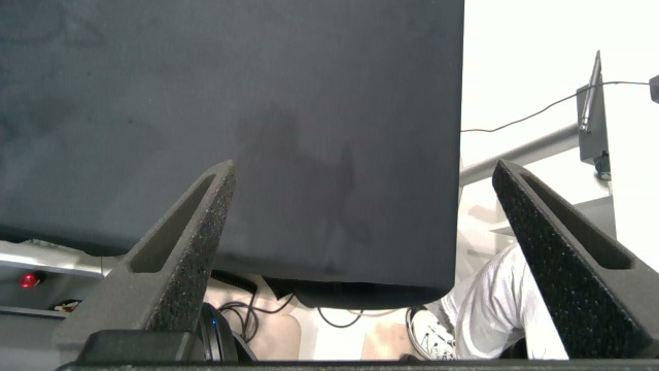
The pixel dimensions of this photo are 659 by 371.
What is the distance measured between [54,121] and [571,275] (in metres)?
0.38

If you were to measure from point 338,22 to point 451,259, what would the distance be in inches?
12.31

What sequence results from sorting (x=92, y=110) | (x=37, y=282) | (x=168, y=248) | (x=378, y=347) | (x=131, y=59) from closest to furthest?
1. (x=168, y=248)
2. (x=92, y=110)
3. (x=131, y=59)
4. (x=37, y=282)
5. (x=378, y=347)

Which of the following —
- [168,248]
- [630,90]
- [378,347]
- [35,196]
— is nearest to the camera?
[168,248]

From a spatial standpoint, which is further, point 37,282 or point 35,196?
point 37,282

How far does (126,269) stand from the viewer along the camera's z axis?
75 millimetres

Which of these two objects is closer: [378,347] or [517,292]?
[517,292]

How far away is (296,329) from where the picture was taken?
99.4 centimetres

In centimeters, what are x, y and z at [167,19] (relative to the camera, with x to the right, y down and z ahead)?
(-17.4, -17.4, 34.6)

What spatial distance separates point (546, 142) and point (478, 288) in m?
0.38

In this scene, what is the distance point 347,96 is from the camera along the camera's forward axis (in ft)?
1.27

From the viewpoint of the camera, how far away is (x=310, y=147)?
14.25 inches

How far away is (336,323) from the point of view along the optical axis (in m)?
1.03

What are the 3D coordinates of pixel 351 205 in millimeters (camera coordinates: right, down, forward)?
(19, 21, 361)

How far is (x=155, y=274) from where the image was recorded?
75mm

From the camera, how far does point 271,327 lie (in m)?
0.97

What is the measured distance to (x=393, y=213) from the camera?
0.37 m

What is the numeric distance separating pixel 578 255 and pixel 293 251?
27.7 cm

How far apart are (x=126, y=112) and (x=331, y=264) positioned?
0.25m

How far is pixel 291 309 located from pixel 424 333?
0.42 meters

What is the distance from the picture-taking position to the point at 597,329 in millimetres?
74

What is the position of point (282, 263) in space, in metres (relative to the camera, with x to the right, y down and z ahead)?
(-0.051, 0.076, 0.331)

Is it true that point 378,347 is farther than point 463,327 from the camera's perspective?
Yes
